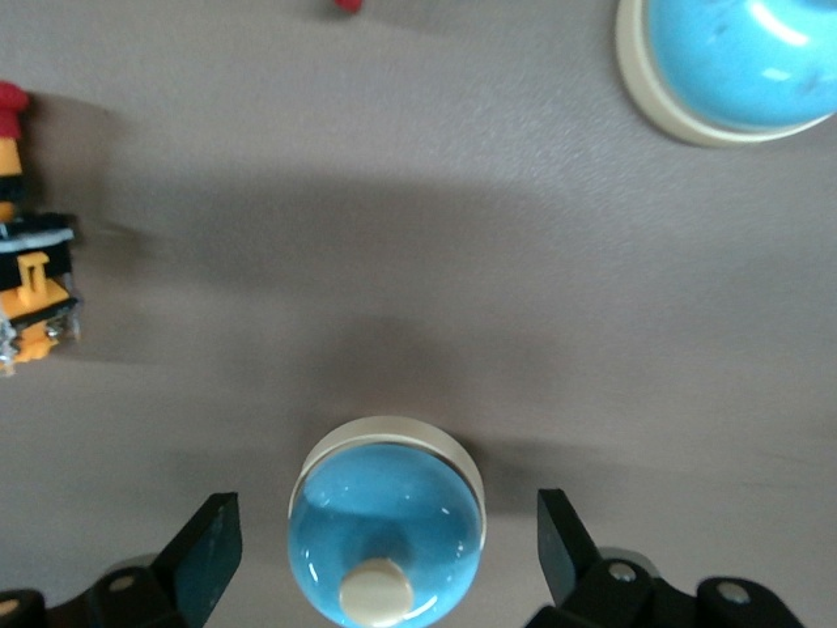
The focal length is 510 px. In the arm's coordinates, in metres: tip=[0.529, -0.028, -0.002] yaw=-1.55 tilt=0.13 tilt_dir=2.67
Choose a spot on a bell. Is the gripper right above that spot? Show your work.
Bell: at (385, 531)
Where the gripper would land: (388, 500)
Gap right in the picture ≈ 0.002 m
Gap up in the picture ≈ 0.007 m (as if seen from straight overhead; perspective puts the point's pixel below the landing spot)
Picture right, in the arm's axes = (cos(yaw), sin(yaw)) = (cos(-1.55), sin(-1.55)) = (0.021, -1.000)
Picture up, in the arm's axes = (-sin(yaw), cos(yaw)) = (1.000, 0.021)
Move = gap right × picture right + gap up × picture up = 0.002 × (0.021, -1.000) + 0.007 × (1.000, 0.021) = (0.007, -0.002) m
Goal = tip + move = (0.529, -0.028) + (0.007, -0.002) = (0.536, -0.030) m
Distance to move = √(0.007² + (-0.002)²) = 0.007 m
Lined up (within 0.02 m)? 0.007 < 0.02, so yes
